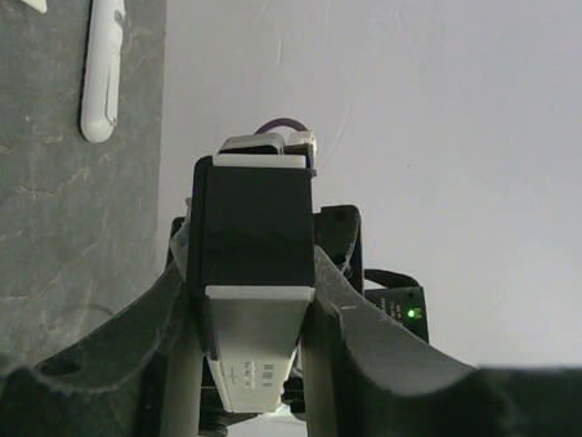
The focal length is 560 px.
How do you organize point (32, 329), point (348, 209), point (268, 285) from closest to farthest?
point (268, 285) < point (348, 209) < point (32, 329)

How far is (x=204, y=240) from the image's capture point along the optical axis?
0.324 feet

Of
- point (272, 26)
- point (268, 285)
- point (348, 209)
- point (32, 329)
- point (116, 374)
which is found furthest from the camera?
point (272, 26)

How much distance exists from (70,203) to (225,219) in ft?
1.25

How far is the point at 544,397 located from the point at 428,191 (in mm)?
849

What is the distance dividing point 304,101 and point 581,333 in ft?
1.82

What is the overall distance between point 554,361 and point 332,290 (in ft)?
2.94

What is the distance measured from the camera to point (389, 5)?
0.84m

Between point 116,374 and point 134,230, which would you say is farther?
point 134,230

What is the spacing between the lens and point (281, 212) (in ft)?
0.33

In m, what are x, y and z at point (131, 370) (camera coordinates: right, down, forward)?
(-0.020, 0.019, 0.070)

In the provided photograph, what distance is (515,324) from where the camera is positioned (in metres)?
0.88

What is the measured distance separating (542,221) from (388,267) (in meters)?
0.25

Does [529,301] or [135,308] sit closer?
[135,308]

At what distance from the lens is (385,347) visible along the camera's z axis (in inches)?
3.29

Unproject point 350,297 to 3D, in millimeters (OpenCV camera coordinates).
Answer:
(11, 15, 108)

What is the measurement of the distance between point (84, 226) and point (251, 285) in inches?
16.59

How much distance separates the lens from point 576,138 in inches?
33.90

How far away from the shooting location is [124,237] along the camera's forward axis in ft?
2.01

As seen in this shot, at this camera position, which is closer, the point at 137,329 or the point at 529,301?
the point at 137,329

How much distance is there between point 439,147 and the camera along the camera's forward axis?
0.86 m

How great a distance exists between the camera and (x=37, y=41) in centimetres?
36.1

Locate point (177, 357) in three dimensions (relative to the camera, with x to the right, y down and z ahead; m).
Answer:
(-0.017, 0.020, 0.081)
